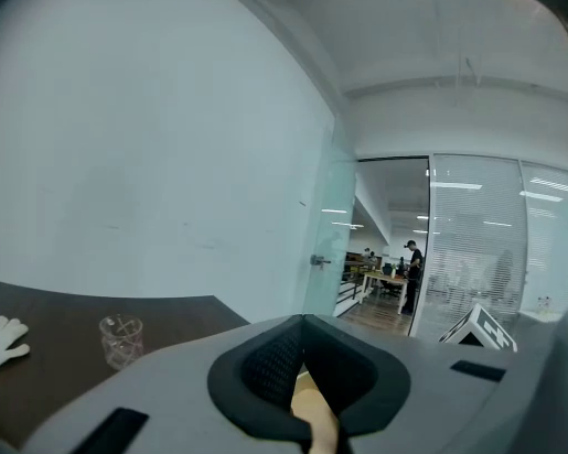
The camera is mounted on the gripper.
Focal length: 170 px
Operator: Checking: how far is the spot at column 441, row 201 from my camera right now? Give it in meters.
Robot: About 1.468 m from the camera.
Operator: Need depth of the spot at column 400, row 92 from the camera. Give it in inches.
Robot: 79.3 in.
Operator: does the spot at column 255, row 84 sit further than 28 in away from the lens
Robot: yes
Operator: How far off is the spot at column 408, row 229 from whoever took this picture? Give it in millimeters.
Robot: Approximately 4088 mm.
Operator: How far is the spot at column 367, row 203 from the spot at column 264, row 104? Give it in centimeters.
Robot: 354.5 cm or so.
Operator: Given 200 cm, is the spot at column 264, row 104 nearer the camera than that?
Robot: yes
